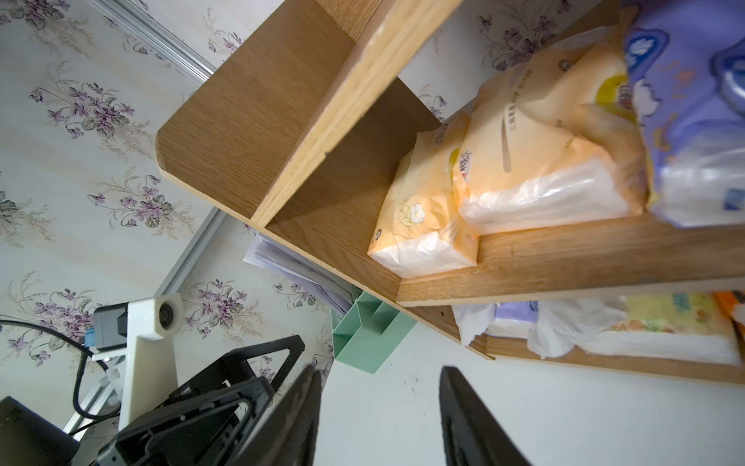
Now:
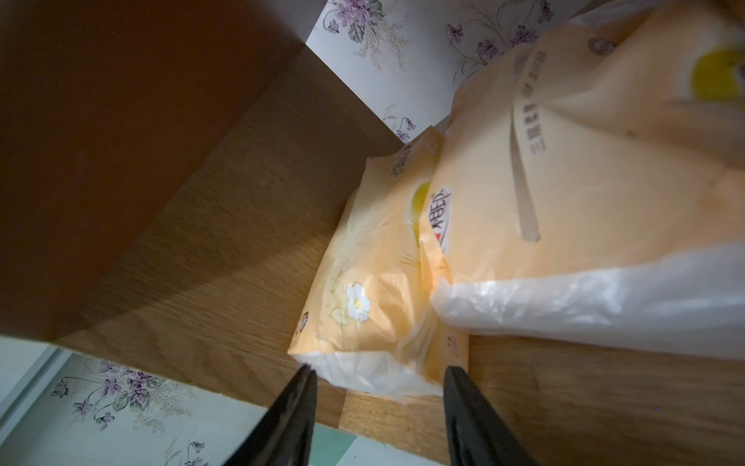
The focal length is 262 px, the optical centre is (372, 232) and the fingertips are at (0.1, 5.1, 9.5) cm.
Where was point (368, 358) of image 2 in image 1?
[425, 238]
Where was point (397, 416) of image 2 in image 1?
[434, 286]
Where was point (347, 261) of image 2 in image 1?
[409, 194]
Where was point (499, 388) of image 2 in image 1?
[493, 258]
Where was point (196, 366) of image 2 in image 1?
[322, 251]
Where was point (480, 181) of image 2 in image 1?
[487, 145]
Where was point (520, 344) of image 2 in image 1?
[506, 236]
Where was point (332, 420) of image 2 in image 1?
[392, 297]
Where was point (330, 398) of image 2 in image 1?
[391, 285]
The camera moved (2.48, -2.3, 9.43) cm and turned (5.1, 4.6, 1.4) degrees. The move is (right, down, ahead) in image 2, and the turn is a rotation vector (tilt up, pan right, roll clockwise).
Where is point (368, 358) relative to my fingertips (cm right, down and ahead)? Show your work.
Same point in image 1: (425, 238)
Lens distortion: small, but non-square pixels can throw off triangulation
Depth by eye ~ 9.3 cm
Right of the camera ~ -0.1 cm
Down from the camera ~ 4.2 cm
From the fingertips = (right, down, depth) - fingertips = (-0.1, 4.2, 9.3) - (0.1, 5.1, 9.5) = (-0.2, -0.9, -0.2) cm
Between the fingers? yes
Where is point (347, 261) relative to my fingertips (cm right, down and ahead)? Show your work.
Same point in image 1: (409, 194)
Lens distortion: small, but non-square pixels can throw off triangulation
Depth by eye ~ 12.1 cm
Right of the camera = (x - centre x) * depth / focal length = (347 - 372) * 12.1 / 262 = -1.2 cm
Down from the camera = (y - centre y) * depth / focal length = (261 - 232) * 12.1 / 262 = 1.3 cm
From the fingertips = (right, down, depth) - fingertips = (-1.2, 1.3, 12.1) - (0.1, 5.1, 9.5) = (-1.3, -3.8, 2.6) cm
Between the fingers? no
